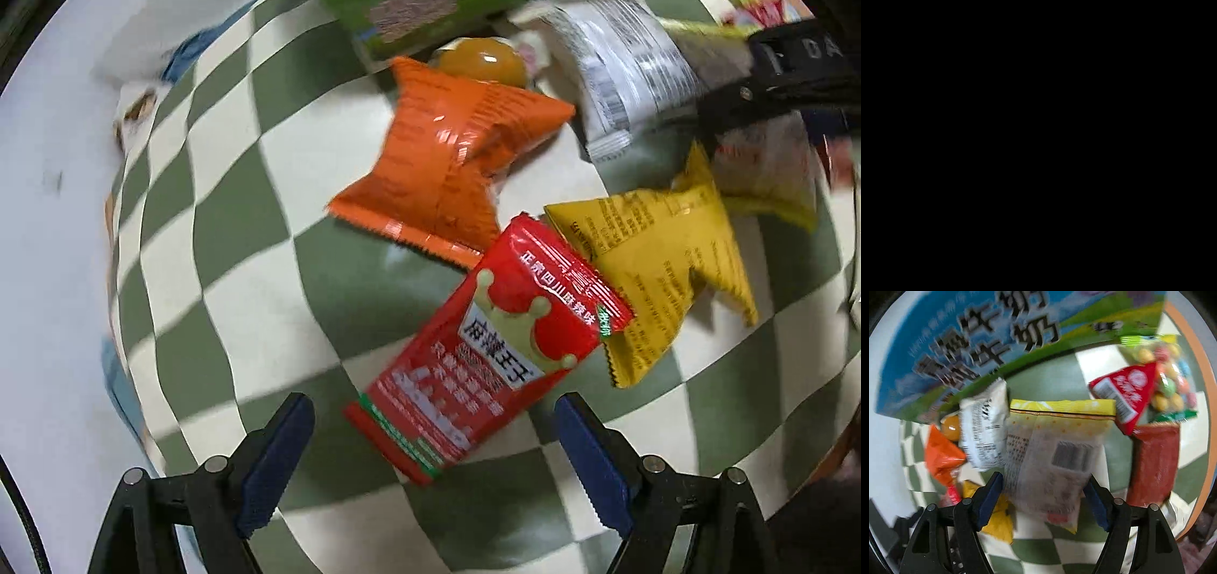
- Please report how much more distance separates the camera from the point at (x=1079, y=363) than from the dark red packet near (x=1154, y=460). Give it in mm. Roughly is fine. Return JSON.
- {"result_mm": 27}
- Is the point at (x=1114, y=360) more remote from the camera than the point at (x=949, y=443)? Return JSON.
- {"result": false}
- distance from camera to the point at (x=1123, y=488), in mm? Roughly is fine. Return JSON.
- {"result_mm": 91}
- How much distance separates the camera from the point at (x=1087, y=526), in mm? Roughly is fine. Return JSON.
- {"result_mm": 108}
